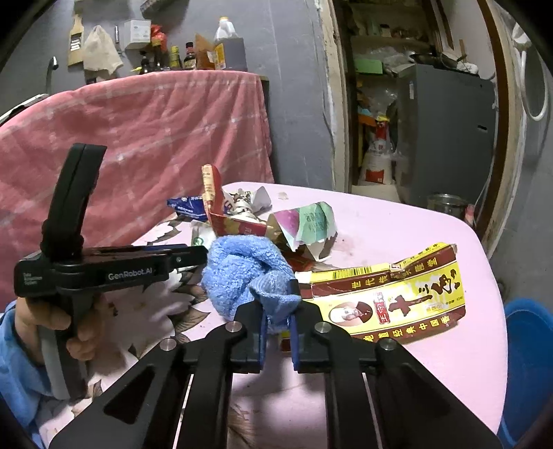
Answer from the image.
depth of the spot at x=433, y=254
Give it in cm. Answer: It's 11.9 centimeters away.
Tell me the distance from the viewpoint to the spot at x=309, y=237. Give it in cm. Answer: It's 18.0 centimeters away.
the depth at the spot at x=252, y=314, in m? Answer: Looks like 0.092 meters.
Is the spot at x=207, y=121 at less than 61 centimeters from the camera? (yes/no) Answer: yes
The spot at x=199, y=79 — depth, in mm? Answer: It's 347 millimeters away.
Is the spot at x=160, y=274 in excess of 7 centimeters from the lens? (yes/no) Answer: yes
